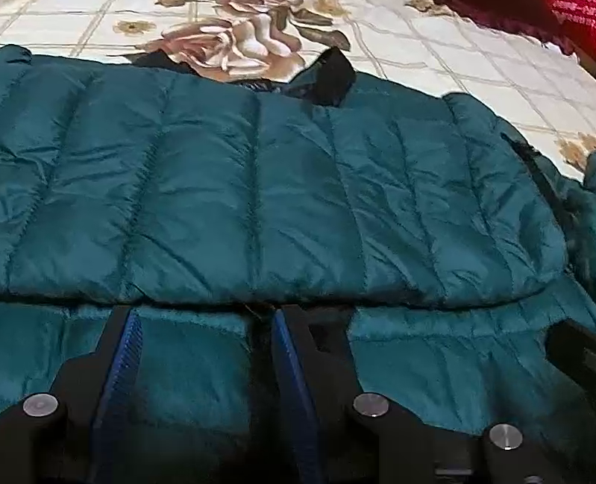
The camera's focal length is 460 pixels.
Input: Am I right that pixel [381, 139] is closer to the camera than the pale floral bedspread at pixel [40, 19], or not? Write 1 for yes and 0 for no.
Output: 1
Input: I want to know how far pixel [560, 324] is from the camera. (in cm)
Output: 15.5
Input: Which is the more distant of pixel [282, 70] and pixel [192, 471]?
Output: pixel [282, 70]
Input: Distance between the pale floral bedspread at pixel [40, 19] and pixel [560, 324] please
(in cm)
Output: 54.3
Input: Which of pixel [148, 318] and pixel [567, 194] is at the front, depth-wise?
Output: pixel [148, 318]
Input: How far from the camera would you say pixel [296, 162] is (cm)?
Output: 22.9
